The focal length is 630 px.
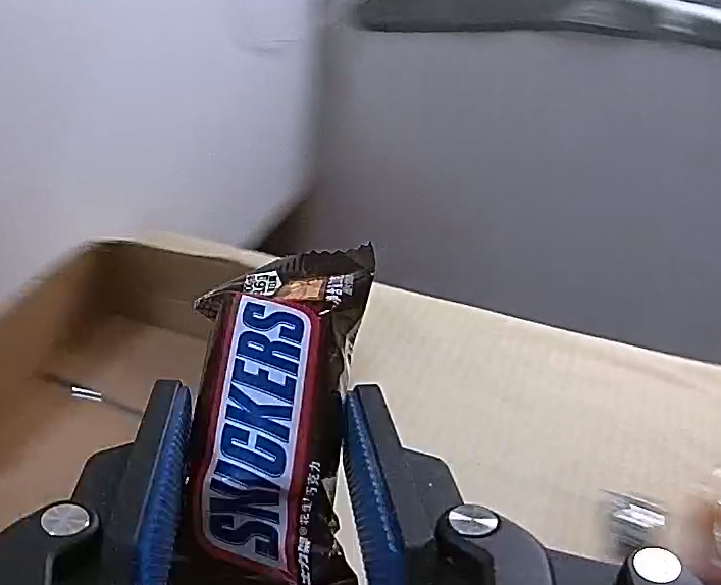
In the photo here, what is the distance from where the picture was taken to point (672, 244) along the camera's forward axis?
2.595ft

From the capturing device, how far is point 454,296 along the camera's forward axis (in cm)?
95.8

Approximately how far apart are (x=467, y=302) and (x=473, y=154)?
23.9 cm

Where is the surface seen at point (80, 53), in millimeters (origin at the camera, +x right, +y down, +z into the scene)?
(-197, -171, 393)

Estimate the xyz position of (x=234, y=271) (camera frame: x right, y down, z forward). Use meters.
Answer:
(-0.078, -0.013, 0.382)

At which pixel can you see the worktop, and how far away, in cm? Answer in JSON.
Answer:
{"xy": [614, 413], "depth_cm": 37.5}

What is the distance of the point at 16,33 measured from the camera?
1.079ft

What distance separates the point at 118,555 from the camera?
0.070 metres

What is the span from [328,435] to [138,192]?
45.5 cm

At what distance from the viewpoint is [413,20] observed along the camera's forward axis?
0.745 meters

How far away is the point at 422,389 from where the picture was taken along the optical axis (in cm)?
38.9

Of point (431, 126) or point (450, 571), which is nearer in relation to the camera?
point (450, 571)

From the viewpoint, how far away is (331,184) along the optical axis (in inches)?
36.29

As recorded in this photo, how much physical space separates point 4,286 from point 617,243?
2.450 ft

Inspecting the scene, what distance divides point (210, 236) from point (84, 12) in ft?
1.006

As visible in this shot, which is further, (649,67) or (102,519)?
(649,67)

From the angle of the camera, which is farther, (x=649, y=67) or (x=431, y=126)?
(x=431, y=126)

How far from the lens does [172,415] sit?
0.332 ft
